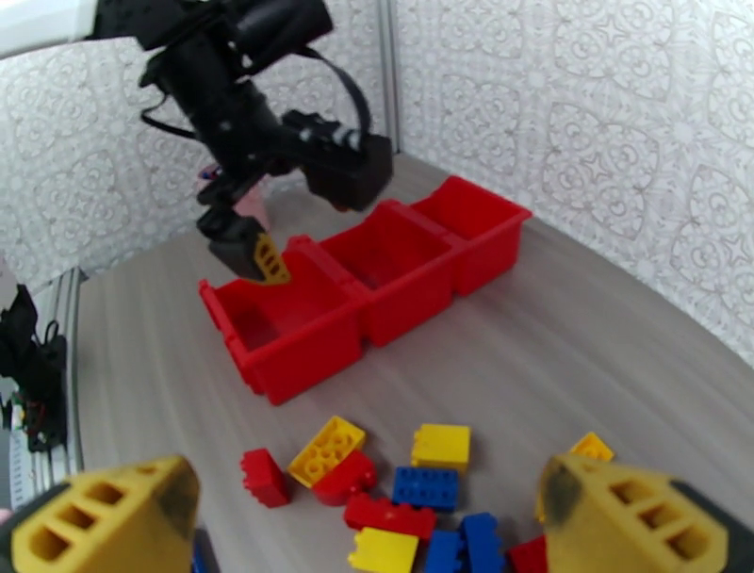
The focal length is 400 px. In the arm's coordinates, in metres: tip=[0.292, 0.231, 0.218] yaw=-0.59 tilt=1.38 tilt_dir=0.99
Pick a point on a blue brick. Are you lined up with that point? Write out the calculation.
Blue brick: at (419, 486)
Going straight down, the gripper lands: below the picture
Offset right in the picture ≈ 0.018 m
Offset up in the picture ≈ 0.077 m
Picture right, in the arm's axes = (cos(yaw), sin(yaw)) = (cos(-0.59), sin(-0.59)) = (0.831, -0.556)
Picture up, in the arm's axes = (-sin(yaw), cos(yaw)) = (0.556, 0.831)
Move = offset right × picture right + offset up × picture up = 0.018 × (0.831, -0.556) + 0.077 × (0.556, 0.831) = (0.058, 0.054) m
New position = tip + move = (0.292, 0.231) + (0.058, 0.054) = (0.350, 0.285) m
Length of the move = √(0.058² + 0.054²) = 0.079 m
Lined up (within 0.02 m)? 0.079 ≥ 0.02, so no
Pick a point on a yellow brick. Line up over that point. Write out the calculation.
Yellow brick: at (338, 438)
Going straight down, the gripper lands: below the picture
Offset right in the picture ≈ -0.046 m
Offset up in the picture ≈ 0.127 m
Picture right, in the arm's axes = (cos(yaw), sin(yaw)) = (cos(-0.59), sin(-0.59)) = (0.831, -0.556)
Picture up, in the arm's axes = (-sin(yaw), cos(yaw)) = (0.556, 0.831)
Move = offset right × picture right + offset up × picture up = -0.046 × (0.831, -0.556) + 0.127 × (0.556, 0.831) = (0.032, 0.131) m
New position = tip + move = (0.292, 0.231) + (0.032, 0.131) = (0.324, 0.362) m
Length of the move = √(0.032² + 0.131²) = 0.135 m
Lined up already (within 0.02 m)? 0.135 ≥ 0.02, so no
